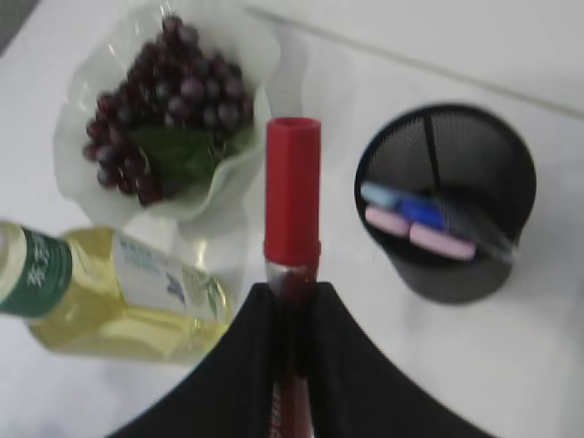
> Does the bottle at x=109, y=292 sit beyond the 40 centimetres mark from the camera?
no
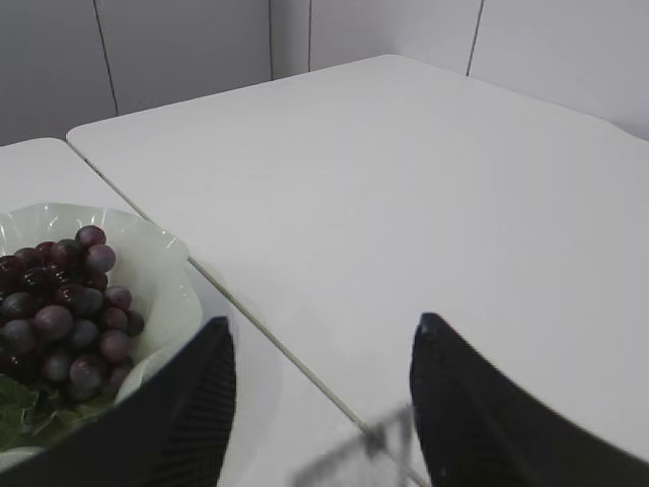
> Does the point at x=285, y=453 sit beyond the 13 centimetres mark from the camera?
yes
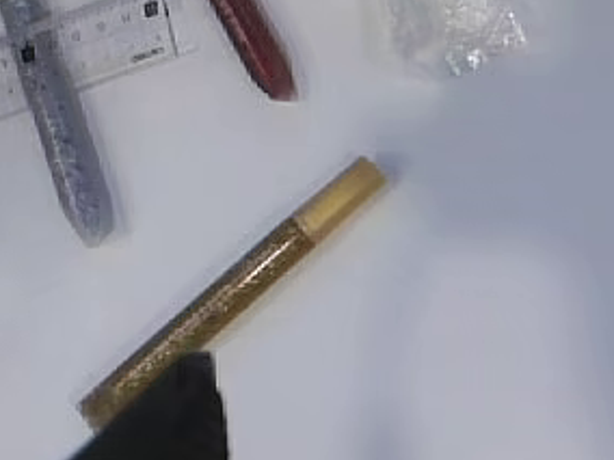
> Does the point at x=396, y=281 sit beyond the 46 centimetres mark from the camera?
no
